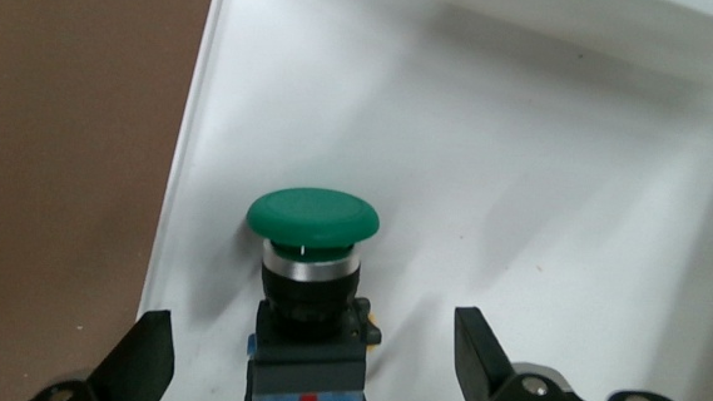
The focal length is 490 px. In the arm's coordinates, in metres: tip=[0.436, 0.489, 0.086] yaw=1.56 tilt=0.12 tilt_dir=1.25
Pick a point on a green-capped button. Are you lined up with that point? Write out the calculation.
Green-capped button: pixel (312, 305)
Where the gripper would land: (312, 317)
Error right in the image ≈ -0.001 m
Error up in the image ≈ 0.019 m
Image right, in the arm's axes = (cos(yaw), sin(yaw)) = (cos(1.56), sin(1.56)) = (0.011, 1.000)
Image up, in the arm's axes = (-sin(yaw), cos(yaw)) = (-1.000, 0.011)
Move = error right × image right + error up × image up = -0.001 × (0.011, 1.000) + 0.019 × (-1.000, 0.011) = (-0.019, -0.001) m
Target = tip + move = (0.436, 0.489) + (-0.019, -0.001) = (0.417, 0.488) m
Distance to move = √((-0.019)² + (-0.001)²) = 0.019 m
Lined up (within 0.02 m)? 0.019 < 0.02, so yes
